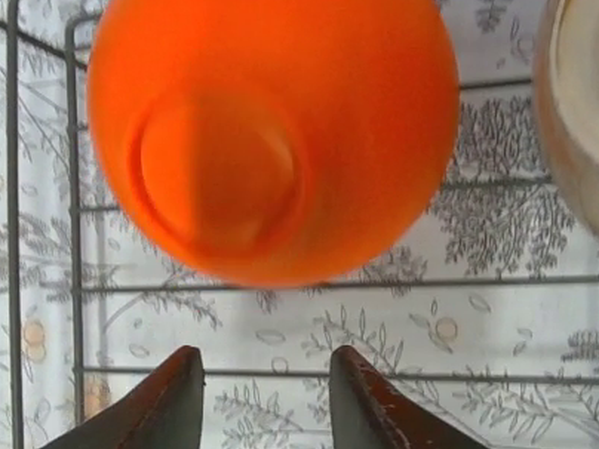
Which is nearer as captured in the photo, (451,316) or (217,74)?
(217,74)

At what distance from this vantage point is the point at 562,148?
13.8 cm

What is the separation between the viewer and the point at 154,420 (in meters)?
0.094

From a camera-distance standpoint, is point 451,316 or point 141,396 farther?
point 451,316

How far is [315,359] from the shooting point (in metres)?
0.235

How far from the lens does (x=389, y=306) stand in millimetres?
230

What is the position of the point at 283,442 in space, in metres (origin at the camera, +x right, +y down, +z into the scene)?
(-0.006, 0.082, 0.236)

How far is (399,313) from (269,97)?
0.347ft

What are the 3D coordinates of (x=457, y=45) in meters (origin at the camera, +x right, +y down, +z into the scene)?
(0.054, -0.062, 0.231)

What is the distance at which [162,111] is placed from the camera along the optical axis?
16.2cm

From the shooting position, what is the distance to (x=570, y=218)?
21.7 cm

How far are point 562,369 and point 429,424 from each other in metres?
0.138

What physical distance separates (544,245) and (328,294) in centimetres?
7.6

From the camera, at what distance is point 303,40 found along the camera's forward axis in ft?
0.502

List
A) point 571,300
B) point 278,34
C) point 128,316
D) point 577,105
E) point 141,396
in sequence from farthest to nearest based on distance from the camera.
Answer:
point 128,316
point 571,300
point 278,34
point 577,105
point 141,396

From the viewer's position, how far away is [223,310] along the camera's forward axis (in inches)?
9.65

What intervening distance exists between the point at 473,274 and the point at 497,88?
0.064 meters

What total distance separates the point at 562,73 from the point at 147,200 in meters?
0.102

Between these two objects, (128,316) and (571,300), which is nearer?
(571,300)

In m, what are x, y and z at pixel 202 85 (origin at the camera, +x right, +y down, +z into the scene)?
(-0.024, -0.033, 0.158)

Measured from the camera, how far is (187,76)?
0.520 feet

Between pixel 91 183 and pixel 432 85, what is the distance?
0.154 metres

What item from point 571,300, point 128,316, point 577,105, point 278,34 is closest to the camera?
point 577,105
